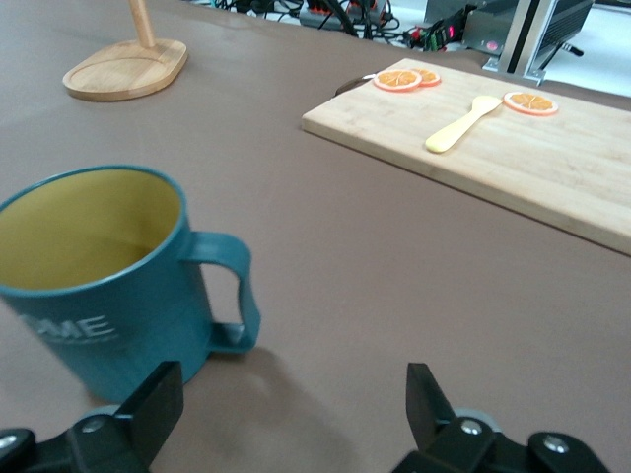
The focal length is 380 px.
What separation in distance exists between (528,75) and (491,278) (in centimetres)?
39.9

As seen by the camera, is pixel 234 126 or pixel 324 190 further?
pixel 234 126

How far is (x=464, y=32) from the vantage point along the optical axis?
0.641m

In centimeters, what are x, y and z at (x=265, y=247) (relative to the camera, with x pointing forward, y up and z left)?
(28.5, -0.5, 3.9)

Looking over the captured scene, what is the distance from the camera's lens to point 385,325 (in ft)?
0.775

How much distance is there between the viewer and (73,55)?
587mm

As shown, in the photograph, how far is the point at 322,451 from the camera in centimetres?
18.4

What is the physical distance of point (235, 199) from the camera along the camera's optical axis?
32.7 cm

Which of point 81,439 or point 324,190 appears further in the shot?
point 324,190

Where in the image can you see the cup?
(93, 275)

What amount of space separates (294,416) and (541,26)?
0.548 m

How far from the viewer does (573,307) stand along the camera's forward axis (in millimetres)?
247

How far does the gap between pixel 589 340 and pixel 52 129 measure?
1.715 feet

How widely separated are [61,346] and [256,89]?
0.417m

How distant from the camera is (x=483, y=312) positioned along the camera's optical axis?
24.4cm

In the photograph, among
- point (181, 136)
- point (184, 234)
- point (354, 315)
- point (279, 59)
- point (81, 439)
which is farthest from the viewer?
point (279, 59)

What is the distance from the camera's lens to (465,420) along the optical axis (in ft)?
0.360

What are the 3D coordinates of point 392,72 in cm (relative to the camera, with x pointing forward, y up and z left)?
(48.3, 21.4, -9.4)
